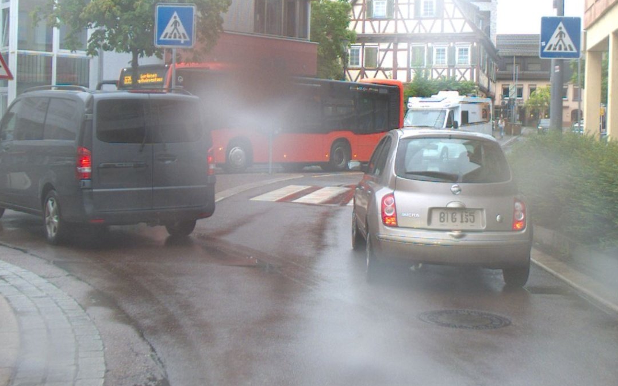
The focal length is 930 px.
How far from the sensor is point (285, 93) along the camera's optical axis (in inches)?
1126

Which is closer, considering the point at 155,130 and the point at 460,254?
the point at 460,254

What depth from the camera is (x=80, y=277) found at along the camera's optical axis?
989cm

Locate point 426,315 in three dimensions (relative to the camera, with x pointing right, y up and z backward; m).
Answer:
(1.01, -1.00, -7.99)

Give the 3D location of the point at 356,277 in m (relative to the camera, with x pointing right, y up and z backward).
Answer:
(0.45, -0.76, -8.87)

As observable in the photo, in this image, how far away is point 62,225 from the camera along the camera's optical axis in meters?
11.5

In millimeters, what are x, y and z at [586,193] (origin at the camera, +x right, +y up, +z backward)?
(3027, -7, -9992)

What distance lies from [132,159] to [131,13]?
29.5ft

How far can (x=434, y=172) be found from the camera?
28.9 feet

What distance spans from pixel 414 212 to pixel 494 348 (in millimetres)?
1402

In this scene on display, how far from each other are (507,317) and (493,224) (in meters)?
0.84

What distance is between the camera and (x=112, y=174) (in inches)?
434

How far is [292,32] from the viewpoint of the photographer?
40.4 metres

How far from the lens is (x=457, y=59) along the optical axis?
58.2m

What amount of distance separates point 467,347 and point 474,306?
381mm

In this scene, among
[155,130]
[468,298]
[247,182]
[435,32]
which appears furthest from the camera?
[435,32]

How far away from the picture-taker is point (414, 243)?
863 cm

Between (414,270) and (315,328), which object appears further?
(414,270)

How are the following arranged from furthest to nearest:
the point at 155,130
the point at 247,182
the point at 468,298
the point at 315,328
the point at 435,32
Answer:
the point at 435,32, the point at 247,182, the point at 155,130, the point at 468,298, the point at 315,328

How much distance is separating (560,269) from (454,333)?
2.23 metres

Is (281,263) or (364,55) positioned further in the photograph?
(364,55)

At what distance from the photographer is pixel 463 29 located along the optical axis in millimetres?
57688

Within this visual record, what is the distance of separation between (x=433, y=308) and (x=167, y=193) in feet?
13.7
